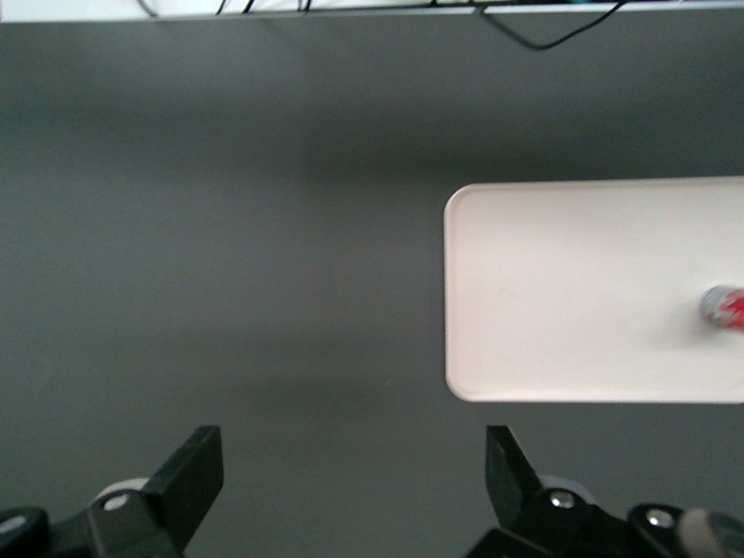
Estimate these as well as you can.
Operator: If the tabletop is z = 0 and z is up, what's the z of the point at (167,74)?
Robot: It's 0.000 metres up.
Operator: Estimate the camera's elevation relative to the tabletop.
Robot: The camera is at 0.563 metres.
